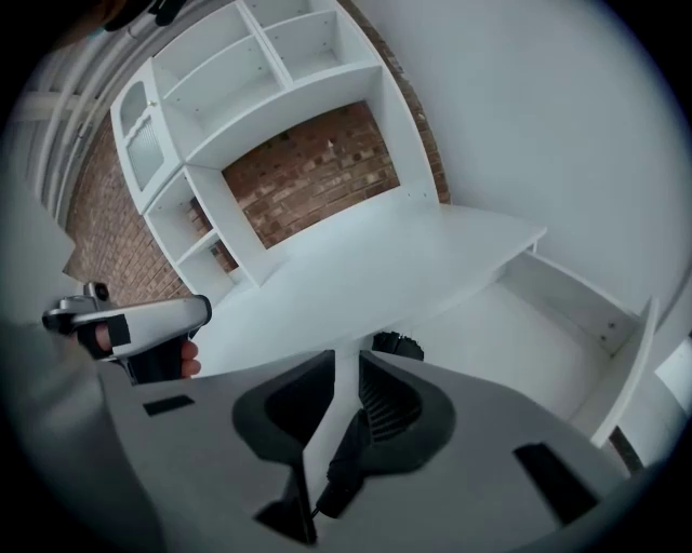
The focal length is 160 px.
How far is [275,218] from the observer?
2.354 ft

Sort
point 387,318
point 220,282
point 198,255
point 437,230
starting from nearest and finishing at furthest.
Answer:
point 387,318
point 437,230
point 198,255
point 220,282

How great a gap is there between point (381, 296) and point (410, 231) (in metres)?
0.237

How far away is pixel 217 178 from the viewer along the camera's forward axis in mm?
485

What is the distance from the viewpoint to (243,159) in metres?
0.576

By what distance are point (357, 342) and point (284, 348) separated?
5.02 inches

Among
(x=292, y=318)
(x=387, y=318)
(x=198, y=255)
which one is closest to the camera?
(x=387, y=318)

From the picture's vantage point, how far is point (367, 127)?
59.0cm

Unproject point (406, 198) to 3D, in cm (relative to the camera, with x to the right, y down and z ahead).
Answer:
(25.5, -31.8, 64.2)

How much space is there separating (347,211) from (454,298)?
54.0cm

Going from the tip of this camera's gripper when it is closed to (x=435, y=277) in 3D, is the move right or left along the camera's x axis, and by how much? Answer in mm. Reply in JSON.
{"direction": "right", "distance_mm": 150}

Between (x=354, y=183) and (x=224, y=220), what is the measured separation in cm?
55.8

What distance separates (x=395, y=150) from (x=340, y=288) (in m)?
0.579

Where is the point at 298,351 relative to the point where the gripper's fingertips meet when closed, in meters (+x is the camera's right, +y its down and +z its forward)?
(-0.067, 0.071, 0.128)

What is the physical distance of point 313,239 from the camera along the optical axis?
0.699 metres

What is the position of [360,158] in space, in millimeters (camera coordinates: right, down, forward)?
(64, -518, 650)

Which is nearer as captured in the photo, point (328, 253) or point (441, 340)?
point (441, 340)

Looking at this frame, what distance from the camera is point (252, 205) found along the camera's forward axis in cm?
67.4

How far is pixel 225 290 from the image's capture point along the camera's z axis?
0.665m

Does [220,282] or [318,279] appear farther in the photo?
[220,282]

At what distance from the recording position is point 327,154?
0.628 metres

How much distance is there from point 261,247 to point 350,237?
1.265ft

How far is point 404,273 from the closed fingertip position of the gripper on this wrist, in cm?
21.6

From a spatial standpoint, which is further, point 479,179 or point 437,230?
point 479,179

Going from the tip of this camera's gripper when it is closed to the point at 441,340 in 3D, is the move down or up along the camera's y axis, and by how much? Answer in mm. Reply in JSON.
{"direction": "down", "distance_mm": 64}

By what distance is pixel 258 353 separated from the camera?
26.5cm

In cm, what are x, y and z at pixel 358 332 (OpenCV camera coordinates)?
(1.7, 8.4, 22.0)
